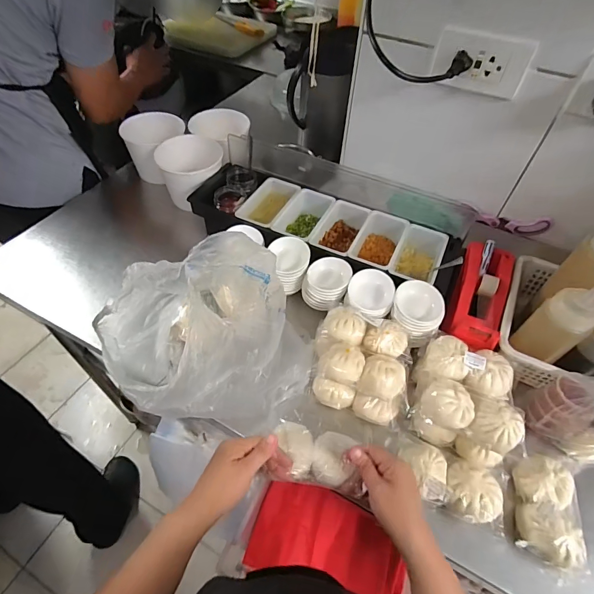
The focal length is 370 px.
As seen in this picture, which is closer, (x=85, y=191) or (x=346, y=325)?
(x=346, y=325)

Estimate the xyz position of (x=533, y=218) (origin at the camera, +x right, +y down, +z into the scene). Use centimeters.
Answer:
(39.4, -13.1, 61.4)

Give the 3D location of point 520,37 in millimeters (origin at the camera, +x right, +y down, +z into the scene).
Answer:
(284, -330, 468)

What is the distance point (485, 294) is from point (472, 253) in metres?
0.076

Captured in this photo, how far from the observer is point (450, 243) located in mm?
652

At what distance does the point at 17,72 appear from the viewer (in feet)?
2.125

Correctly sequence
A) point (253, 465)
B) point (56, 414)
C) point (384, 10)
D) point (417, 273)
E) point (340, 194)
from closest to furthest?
point (253, 465), point (384, 10), point (417, 273), point (340, 194), point (56, 414)

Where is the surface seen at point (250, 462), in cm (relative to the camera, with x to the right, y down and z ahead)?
(-5.1, 18.4, 41.0)

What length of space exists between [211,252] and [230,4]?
160.4cm

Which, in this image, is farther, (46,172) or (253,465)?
(46,172)

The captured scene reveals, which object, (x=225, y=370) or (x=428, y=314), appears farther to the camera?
(x=428, y=314)

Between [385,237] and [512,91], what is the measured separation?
293 mm

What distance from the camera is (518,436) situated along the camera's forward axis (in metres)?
0.445

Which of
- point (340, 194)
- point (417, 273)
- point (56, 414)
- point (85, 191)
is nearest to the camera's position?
point (417, 273)

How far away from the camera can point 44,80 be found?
690 millimetres

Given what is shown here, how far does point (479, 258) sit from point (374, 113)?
11.76 inches

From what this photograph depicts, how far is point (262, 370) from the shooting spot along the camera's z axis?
0.460m

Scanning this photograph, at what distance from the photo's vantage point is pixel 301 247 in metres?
0.622

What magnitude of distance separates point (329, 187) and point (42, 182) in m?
0.616

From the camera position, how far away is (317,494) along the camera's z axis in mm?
697

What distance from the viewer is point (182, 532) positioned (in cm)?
36.9

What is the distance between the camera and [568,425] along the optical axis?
485 millimetres

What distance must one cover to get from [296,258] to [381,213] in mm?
192
